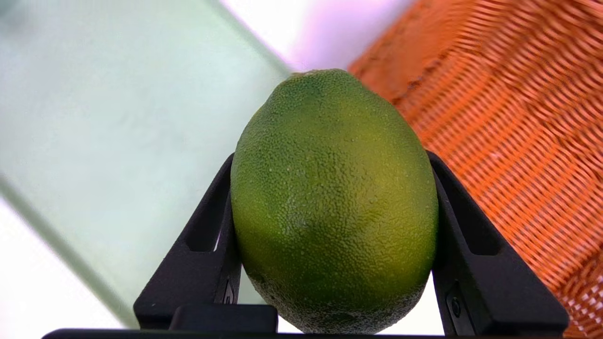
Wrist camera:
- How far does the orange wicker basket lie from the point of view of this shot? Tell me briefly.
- Around 27.7 centimeters.
